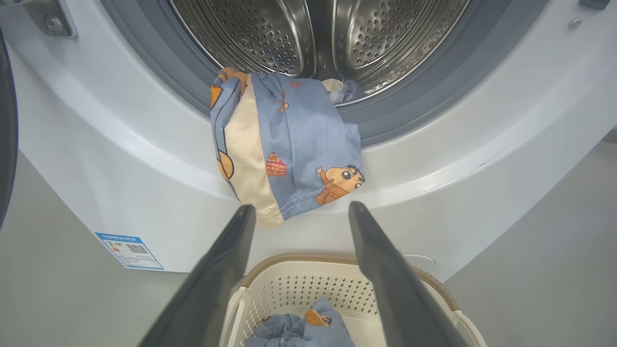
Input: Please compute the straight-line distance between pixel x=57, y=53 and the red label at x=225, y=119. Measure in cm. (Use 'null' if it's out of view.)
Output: null
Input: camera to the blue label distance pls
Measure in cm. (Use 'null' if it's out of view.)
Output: approximately 35.3 cm
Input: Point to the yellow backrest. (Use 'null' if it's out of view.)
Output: null
